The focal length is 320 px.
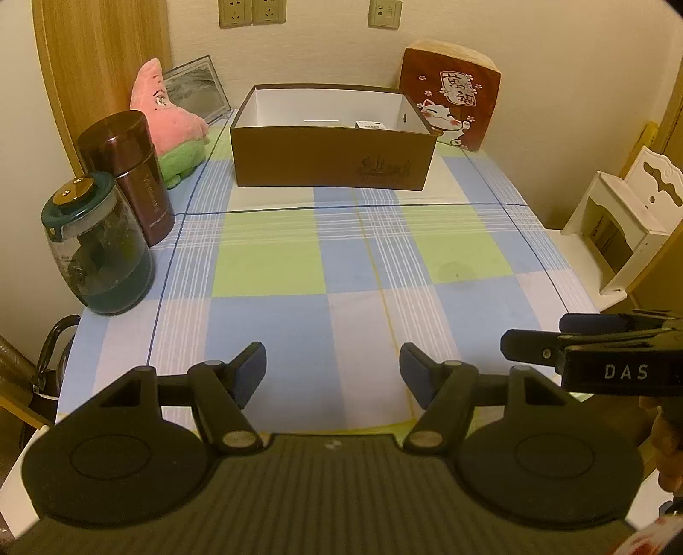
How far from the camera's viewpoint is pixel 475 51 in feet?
2.042

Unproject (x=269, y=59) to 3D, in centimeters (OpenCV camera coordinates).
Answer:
(-16.5, -55.2, 68.8)

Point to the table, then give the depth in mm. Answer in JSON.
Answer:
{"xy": [299, 307], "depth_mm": 384}

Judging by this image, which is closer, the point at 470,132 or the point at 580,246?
the point at 470,132

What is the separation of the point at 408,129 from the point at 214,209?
42.7 cm

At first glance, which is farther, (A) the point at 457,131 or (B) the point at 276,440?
(A) the point at 457,131

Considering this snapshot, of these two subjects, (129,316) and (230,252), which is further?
(230,252)

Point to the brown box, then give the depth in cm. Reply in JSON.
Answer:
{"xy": [332, 140], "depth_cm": 47.7}

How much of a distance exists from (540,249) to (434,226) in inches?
8.25

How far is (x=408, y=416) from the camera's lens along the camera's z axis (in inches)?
11.78

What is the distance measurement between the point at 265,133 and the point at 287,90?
24.1 cm

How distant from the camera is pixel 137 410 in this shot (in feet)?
0.203

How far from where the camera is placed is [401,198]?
1.788 ft

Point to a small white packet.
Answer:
[371, 125]

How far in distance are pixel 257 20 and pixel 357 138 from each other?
48.9 centimetres

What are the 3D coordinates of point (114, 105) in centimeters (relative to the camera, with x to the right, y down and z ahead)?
(-37.6, -28.5, 39.7)

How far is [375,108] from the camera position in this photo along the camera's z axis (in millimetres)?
660

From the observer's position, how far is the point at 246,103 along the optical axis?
54.3 centimetres

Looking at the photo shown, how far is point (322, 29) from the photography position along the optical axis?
642mm

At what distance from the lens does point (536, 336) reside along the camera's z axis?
0.495ft
